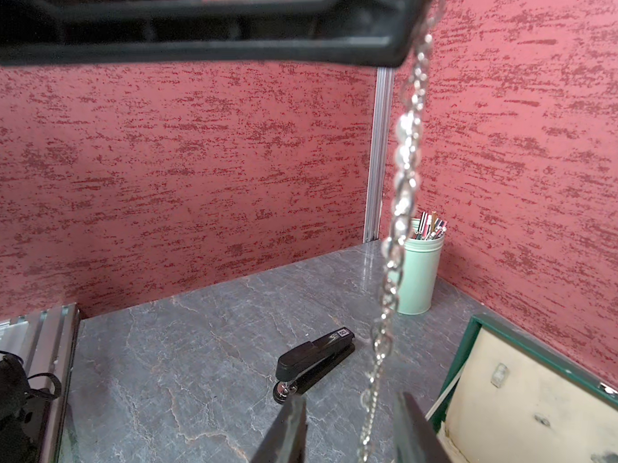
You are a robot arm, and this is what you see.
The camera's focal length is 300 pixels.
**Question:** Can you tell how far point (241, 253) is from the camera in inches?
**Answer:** Roughly 30.6 in.

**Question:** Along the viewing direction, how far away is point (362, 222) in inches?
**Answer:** Roughly 36.7 in.

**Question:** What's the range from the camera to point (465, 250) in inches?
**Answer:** Roughly 26.1 in.

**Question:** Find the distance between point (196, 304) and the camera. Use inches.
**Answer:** Roughly 25.0 in.

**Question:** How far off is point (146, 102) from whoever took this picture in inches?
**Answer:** Roughly 23.0 in.

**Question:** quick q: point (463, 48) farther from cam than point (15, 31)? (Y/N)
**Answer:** Y.

